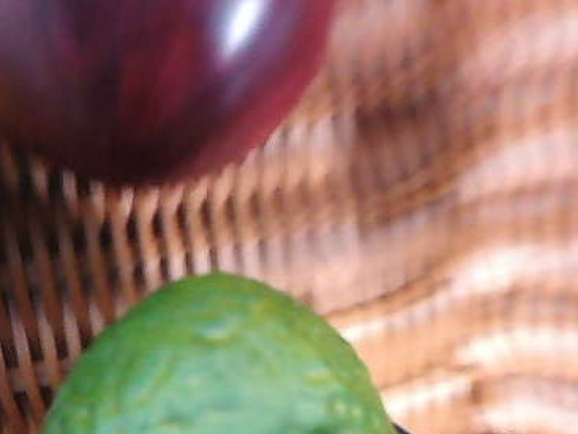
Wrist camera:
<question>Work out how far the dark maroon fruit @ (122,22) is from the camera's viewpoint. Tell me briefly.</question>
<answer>Somewhere near 0.093 m.</answer>
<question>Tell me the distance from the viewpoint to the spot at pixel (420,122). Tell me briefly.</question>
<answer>Looks like 0.164 m.</answer>
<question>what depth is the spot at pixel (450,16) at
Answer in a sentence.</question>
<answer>That's 0.155 m.</answer>
